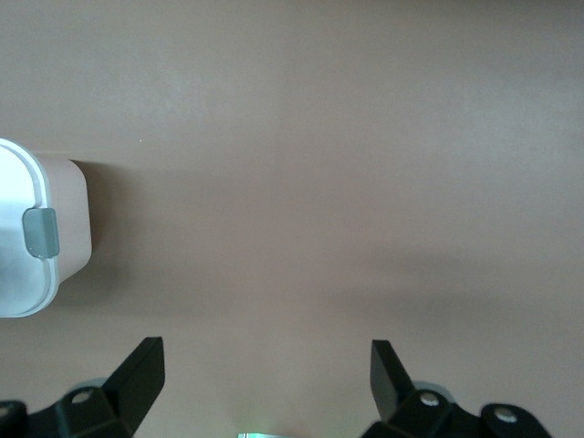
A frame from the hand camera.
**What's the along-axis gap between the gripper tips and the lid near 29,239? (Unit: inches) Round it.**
approx. 11 in

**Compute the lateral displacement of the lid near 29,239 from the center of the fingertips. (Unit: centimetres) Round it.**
32 cm to the left

